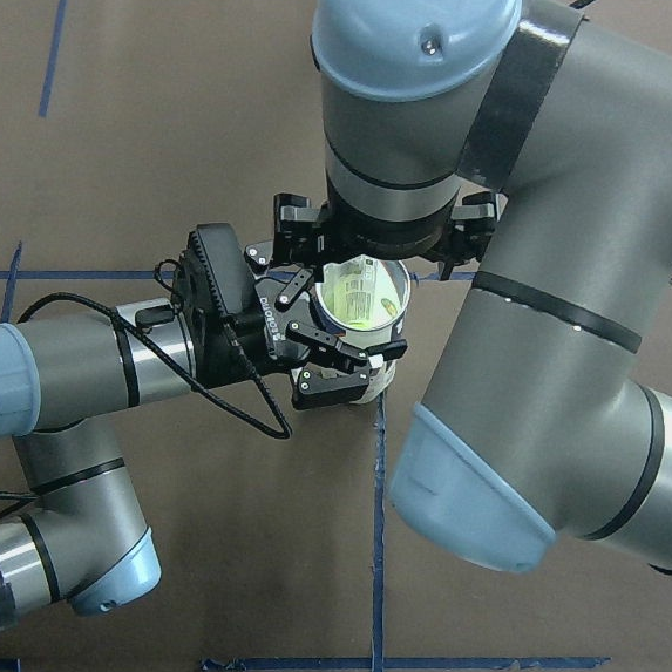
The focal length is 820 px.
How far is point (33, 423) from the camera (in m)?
0.563
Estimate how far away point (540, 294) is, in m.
0.316
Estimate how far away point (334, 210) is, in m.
0.468
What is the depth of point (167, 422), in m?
0.833
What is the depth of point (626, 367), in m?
0.335
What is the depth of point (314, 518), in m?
0.801
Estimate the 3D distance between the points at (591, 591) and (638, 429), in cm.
49.4
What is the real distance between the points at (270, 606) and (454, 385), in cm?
51.2
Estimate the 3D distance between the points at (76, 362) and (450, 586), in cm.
40.9
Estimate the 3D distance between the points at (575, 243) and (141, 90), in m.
0.819
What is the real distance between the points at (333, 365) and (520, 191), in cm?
35.1
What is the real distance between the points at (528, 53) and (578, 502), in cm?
17.6
